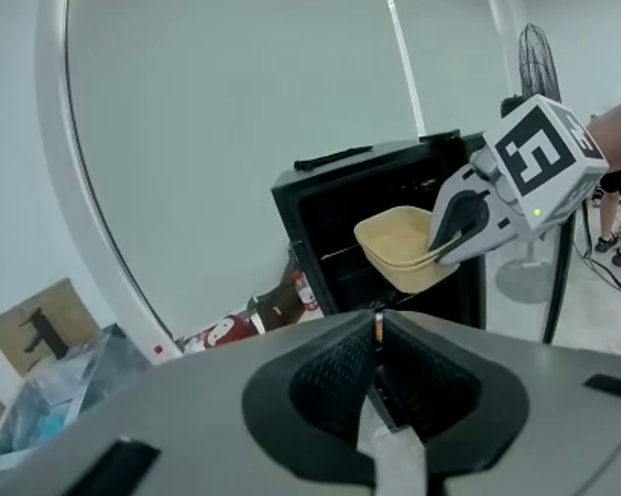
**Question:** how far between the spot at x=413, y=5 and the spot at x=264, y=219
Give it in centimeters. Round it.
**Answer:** 183

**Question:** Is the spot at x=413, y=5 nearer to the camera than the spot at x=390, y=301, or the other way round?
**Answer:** spot at x=390, y=301

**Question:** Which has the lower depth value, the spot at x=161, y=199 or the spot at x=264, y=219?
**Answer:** spot at x=161, y=199

